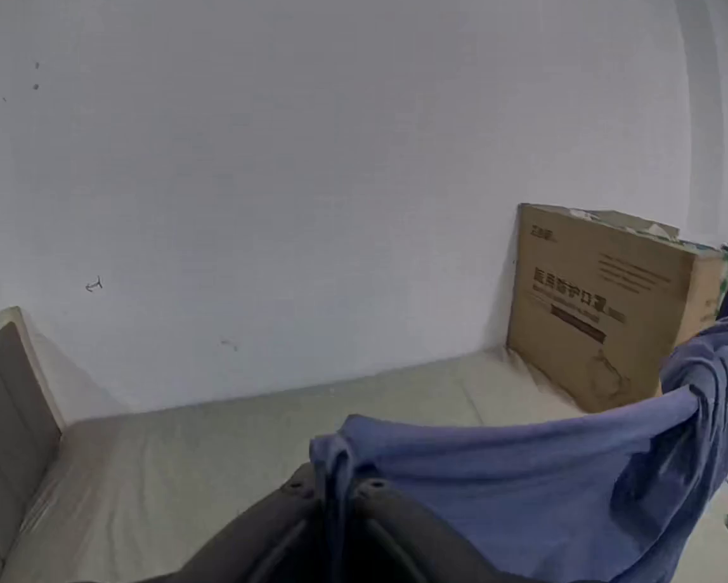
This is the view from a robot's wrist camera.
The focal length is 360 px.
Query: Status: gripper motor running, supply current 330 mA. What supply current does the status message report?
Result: The status message reports a supply current of 330 mA.
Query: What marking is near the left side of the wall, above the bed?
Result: There is a small dark scribble on the wall.
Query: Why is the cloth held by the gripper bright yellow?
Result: The cloth held by the gripper isn't yellow; it is blue.
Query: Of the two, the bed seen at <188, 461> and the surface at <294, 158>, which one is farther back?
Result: The farther one is the surface at <294, 158>.
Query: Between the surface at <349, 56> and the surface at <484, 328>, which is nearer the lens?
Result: I'd say the surface at <349, 56>.
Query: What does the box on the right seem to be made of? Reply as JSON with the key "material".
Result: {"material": "cardboard"}
